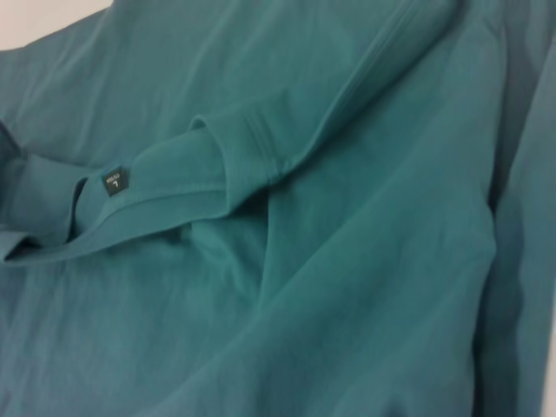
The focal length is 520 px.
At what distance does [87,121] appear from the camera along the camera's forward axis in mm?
421

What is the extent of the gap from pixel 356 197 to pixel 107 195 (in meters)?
0.18

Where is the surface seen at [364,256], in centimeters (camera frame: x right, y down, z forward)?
(3.7, 2.1, 23.8)

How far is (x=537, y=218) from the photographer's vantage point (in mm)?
220

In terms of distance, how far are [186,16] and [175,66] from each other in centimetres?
5.5

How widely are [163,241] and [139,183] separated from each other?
0.149ft

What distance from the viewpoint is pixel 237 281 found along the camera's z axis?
0.28 meters

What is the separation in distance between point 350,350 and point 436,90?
5.46 inches

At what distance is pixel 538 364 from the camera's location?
198 mm

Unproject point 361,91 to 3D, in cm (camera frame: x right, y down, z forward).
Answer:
(4.2, -6.4, 28.4)

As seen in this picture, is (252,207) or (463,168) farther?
(252,207)

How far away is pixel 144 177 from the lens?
13.24 inches

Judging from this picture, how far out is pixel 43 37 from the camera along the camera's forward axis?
526mm

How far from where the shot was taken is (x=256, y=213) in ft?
0.95

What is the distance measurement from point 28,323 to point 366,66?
0.868ft

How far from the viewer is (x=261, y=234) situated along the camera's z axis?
28.3cm

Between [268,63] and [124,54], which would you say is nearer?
[268,63]

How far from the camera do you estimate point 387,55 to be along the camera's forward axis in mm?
282

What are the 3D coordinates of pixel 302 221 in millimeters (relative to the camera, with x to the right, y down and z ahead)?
(10, 6, 274)

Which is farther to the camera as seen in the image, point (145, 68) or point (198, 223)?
point (145, 68)

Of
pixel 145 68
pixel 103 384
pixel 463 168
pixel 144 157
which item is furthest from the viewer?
pixel 145 68

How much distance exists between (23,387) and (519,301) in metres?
0.27

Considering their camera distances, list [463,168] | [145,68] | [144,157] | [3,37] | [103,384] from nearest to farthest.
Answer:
[463,168]
[103,384]
[144,157]
[145,68]
[3,37]
